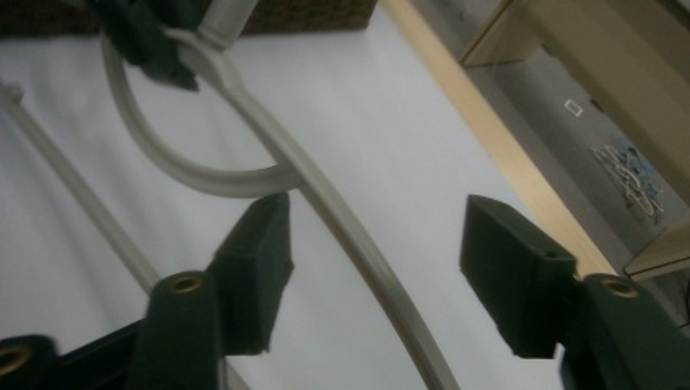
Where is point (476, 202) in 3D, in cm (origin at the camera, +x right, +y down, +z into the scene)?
(3.5, 0.2, 9.4)

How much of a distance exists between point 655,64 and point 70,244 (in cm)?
165.1

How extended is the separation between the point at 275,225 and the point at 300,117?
0.833 ft

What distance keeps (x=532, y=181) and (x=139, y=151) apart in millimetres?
414

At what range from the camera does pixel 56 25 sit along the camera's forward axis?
0.266m

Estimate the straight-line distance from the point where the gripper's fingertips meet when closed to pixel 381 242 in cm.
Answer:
17.9

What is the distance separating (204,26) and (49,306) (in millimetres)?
177

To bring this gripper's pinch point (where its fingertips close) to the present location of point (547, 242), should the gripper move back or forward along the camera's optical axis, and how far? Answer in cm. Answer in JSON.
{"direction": "back", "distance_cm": 3.8}

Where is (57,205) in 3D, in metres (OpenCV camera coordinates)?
(-0.178, 0.006, 0.218)

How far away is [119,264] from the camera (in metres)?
0.214

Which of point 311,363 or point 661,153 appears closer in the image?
point 311,363

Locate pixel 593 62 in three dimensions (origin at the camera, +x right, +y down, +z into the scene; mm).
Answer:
(959, -512, 1351)

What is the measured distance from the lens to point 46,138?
0.235 metres

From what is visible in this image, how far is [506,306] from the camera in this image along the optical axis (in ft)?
0.261

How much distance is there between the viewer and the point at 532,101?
186.9 cm

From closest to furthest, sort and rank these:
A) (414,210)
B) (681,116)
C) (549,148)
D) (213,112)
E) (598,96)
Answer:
(213,112)
(414,210)
(681,116)
(598,96)
(549,148)

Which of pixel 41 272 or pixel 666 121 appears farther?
pixel 666 121

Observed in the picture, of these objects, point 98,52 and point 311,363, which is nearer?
point 311,363

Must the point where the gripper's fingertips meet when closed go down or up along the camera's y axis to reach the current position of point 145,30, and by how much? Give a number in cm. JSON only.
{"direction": "up", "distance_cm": 6.5}

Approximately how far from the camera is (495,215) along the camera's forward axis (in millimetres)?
86

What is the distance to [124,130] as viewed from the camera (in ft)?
0.845

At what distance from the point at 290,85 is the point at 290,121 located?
4.5 centimetres

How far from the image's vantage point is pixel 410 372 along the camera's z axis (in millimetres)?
243

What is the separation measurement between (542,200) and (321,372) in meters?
0.330

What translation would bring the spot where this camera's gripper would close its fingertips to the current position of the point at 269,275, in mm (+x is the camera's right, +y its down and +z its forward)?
(-25, 11, -36)

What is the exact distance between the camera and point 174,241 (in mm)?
232

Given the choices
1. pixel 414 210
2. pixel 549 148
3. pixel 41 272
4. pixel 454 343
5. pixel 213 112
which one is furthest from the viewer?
pixel 549 148
